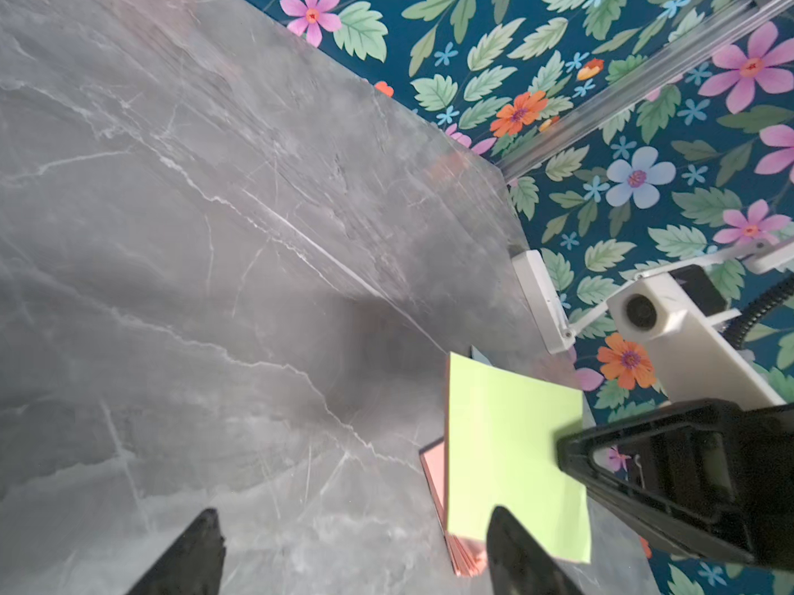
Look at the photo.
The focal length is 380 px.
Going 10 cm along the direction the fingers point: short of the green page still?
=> no
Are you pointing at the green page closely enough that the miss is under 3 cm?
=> no
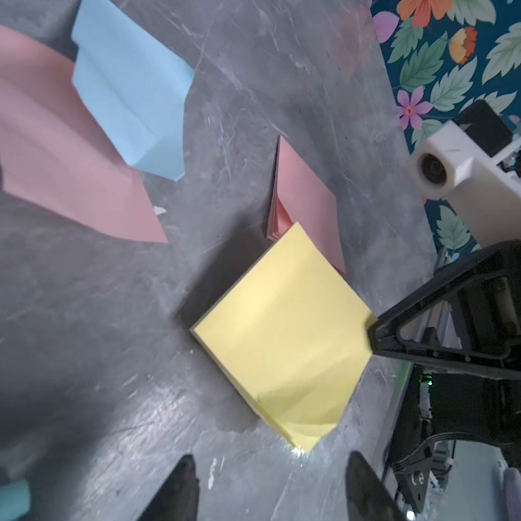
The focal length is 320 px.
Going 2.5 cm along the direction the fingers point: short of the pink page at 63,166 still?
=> yes
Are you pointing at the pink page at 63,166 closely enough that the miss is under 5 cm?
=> no
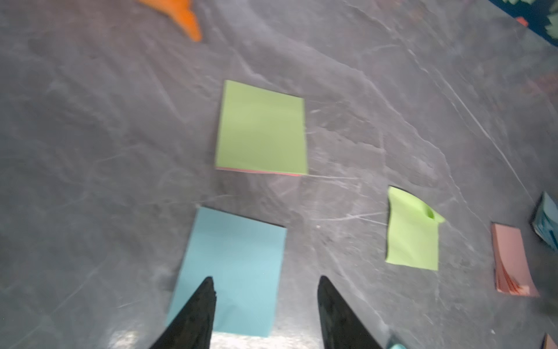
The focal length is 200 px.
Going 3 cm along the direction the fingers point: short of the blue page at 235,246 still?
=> yes
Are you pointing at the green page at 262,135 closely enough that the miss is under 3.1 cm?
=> no
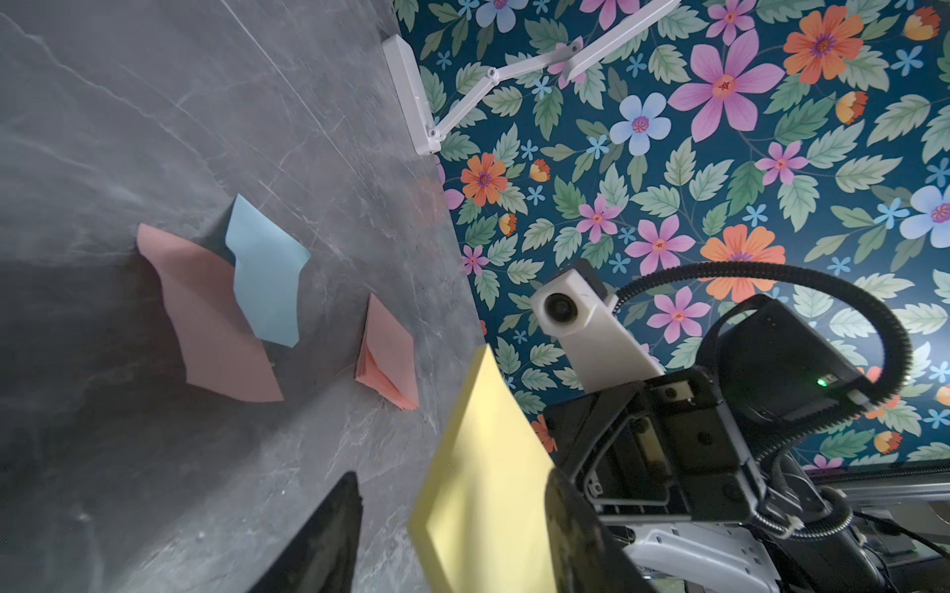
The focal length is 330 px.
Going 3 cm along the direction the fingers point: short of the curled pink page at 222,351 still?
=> yes
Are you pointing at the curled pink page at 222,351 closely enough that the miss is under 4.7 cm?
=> no
